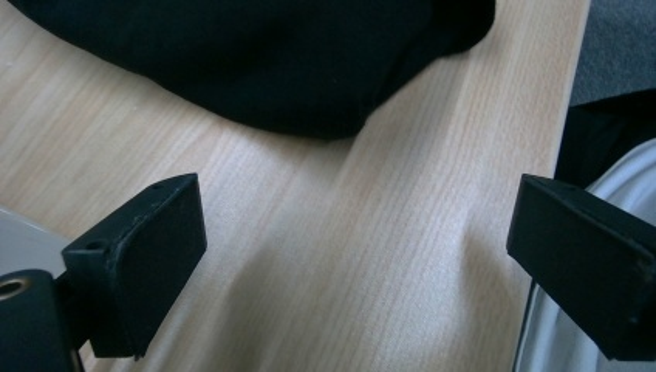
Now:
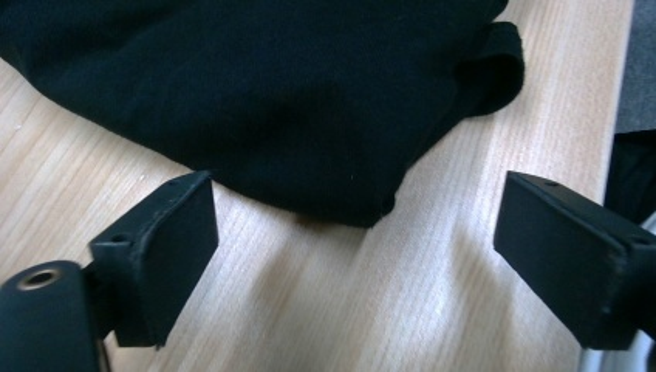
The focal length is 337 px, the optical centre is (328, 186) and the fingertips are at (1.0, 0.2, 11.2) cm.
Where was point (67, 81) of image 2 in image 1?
[62, 7]
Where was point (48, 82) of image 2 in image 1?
[44, 10]
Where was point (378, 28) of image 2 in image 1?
out of view
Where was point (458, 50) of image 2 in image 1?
out of view
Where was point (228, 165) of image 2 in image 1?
[219, 88]
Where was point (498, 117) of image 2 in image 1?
[473, 55]
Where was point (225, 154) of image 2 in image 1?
[216, 80]
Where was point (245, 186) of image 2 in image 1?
[235, 112]
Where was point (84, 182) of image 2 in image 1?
[78, 112]
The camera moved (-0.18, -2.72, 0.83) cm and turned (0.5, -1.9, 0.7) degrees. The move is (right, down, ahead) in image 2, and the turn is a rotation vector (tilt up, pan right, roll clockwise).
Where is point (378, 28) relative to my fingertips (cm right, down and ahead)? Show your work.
Match in image 1: out of view, so can't triangulate
Depth ≈ 11.8 cm
Right of the camera = (x - centre x) · depth / focal length = (378 - 328) · 11.8 / 337 = 1.8 cm
Down from the camera = (y - centre y) · depth / focal length = (28 - 186) · 11.8 / 337 = -5.5 cm
From the fingertips = (right, down, depth) - fingertips = (1.8, -5.5, 11.8) - (1.0, 0.2, 11.2) = (0.8, -5.7, 0.6) cm
If I closed now, would that point be between the fingertips? no
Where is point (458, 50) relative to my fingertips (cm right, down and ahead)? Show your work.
Match in image 1: out of view, so can't triangulate
Depth ≈ 11.8 cm
Right of the camera = (x - centre x) · depth / focal length = (458 - 328) · 11.8 / 337 = 4.6 cm
Down from the camera = (y - centre y) · depth / focal length = (50 - 186) · 11.8 / 337 = -4.8 cm
From the fingertips = (right, down, depth) - fingertips = (4.6, -4.8, 11.8) - (1.0, 0.2, 11.2) = (3.6, -5.0, 0.6) cm
If I closed now, would that point be between the fingertips? no
